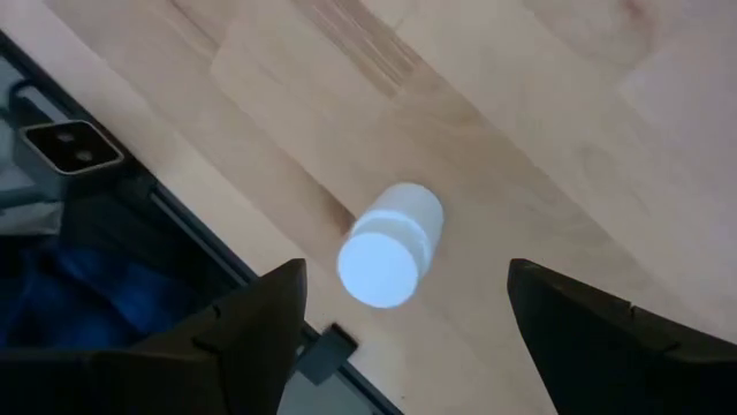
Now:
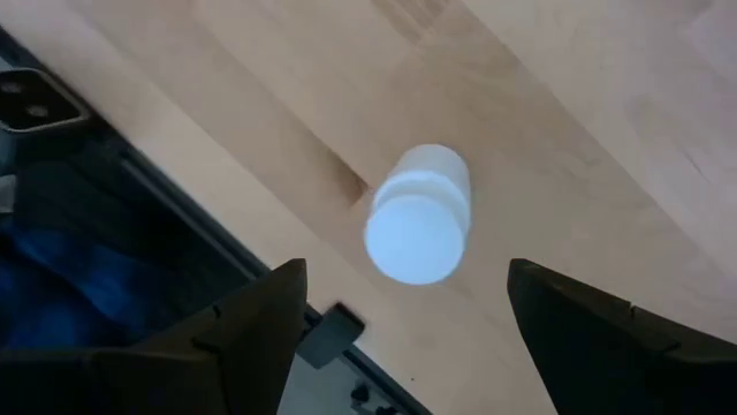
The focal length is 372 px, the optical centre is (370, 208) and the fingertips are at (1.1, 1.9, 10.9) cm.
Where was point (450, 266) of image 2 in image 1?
[409, 292]
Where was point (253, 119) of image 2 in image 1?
[257, 160]
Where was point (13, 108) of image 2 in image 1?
[65, 154]
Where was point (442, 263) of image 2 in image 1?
[402, 289]
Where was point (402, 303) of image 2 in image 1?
[390, 325]
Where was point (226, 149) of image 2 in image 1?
[235, 185]
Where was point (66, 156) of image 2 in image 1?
[104, 191]
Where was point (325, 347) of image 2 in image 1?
[322, 364]
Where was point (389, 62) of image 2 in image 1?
[370, 114]
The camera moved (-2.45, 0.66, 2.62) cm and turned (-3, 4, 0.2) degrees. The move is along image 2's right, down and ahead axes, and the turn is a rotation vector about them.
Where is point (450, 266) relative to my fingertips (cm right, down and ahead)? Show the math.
Match in image 1: (409, 292)
Lens distortion: small
With the camera's turn undone = (409, 292) rotated by (3, -4, -0.2) degrees = (383, 271)
Shift in x = 383 - 450 = -67 px
Pixels from centre = 383 - 370 = 13 px
Depth = (focal length * move right - pixels from centre * move ahead) / shift = (372 * (-2.45) - 13 * 2.62) / (-67) = (-911.4 - 34.06) / (-67) = -945.46 / (-67) = 14.1 cm
Right of the camera = (x - centre x) * depth / focal length = (450 - 370) * 14.1 / 372 = 3.0 cm
Down from the camera = (y - centre y) * depth / focal length = (266 - 208) * 14.1 / 372 = 2.2 cm
From the fingertips = (right, down, depth) - fingertips = (3.0, 2.2, 14.1) - (1.1, 1.9, 10.9) = (1.9, 0.3, 3.2) cm
If I closed now, would that point be between the fingertips? no
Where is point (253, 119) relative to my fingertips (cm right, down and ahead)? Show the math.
Match in image 1: (257, 160)
Lens distortion: small
With the camera's turn undone = (257, 160) rotated by (3, -4, -0.2) degrees = (227, 139)
Shift in x = 227 - 253 = -26 px
Pixels from centre = 227 - 370 = -143 px
Depth = (focal length * move right - pixels from centre * move ahead) / shift = (372 * (-2.45) - (-143) * 2.62) / (-26) = (-911.4 - (-374.66)) / (-26) = -536.74 / (-26) = 20.6 cm
Right of the camera = (x - centre x) * depth / focal length = (253 - 370) * 20.6 / 372 = -6.5 cm
Down from the camera = (y - centre y) * depth / focal length = (119 - 208) * 20.6 / 372 = -4.9 cm
From the fingertips = (right, down, depth) - fingertips = (-6.5, -4.9, 20.6) - (1.1, 1.9, 10.9) = (-7.6, -6.8, 9.7) cm
If I closed now, would that point be between the fingertips? no
